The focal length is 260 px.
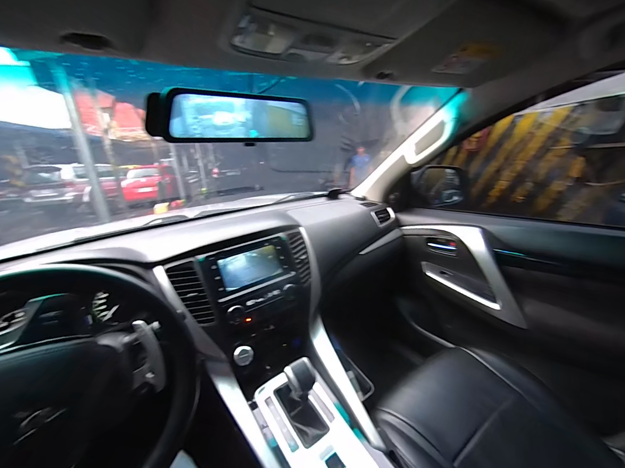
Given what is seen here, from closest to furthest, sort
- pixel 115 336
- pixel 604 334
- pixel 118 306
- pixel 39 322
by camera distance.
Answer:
1. pixel 39 322
2. pixel 115 336
3. pixel 118 306
4. pixel 604 334

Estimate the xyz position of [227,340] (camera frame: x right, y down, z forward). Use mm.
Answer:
(-202, 256, 632)

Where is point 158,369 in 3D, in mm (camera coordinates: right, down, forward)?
(-272, 240, 467)

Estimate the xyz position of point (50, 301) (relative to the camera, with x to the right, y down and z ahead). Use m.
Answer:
(-0.364, 0.093, 0.368)

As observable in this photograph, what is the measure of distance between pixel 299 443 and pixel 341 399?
0.133 meters

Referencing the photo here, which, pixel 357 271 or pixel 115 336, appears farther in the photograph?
pixel 357 271

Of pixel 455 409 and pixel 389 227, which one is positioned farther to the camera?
pixel 389 227

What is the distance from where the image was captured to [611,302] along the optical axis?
2.309 feet

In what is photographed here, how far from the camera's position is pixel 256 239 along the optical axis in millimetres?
726

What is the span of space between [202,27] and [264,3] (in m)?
0.066

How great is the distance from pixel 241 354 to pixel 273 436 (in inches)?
7.16

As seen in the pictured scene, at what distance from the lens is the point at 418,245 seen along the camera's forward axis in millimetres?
1091

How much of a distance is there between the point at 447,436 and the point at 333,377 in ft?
0.968

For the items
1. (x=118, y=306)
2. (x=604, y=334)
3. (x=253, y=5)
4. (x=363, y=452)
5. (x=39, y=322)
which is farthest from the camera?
(x=604, y=334)

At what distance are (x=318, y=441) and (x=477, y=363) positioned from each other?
548 millimetres

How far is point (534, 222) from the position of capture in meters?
0.851

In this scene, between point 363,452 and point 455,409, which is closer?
point 363,452

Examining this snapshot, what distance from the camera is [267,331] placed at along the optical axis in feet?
2.210

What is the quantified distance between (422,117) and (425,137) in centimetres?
11.0

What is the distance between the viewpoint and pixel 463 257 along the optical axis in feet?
3.237

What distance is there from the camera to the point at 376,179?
3.689 feet

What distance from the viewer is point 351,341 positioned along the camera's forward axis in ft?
3.398

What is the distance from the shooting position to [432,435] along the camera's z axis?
0.635 m
